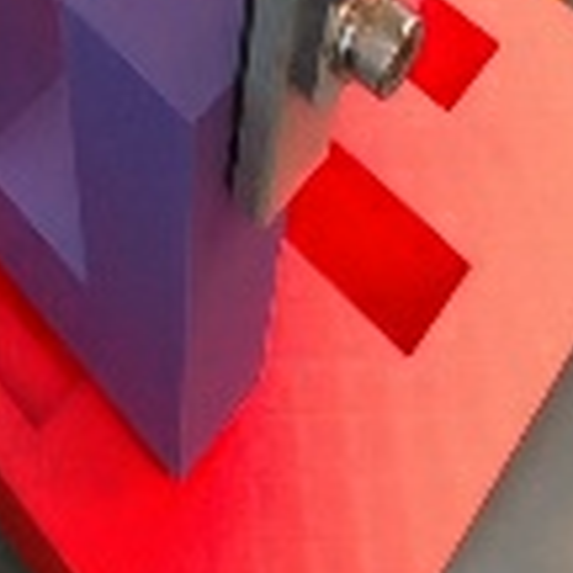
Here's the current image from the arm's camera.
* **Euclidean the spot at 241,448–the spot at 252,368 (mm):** 26
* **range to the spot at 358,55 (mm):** 117
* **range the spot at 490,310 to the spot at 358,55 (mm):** 148
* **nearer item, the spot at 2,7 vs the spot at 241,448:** spot at 2,7
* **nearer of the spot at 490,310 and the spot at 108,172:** spot at 108,172
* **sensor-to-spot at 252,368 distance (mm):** 204
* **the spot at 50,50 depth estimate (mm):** 202
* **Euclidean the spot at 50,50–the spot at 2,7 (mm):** 22
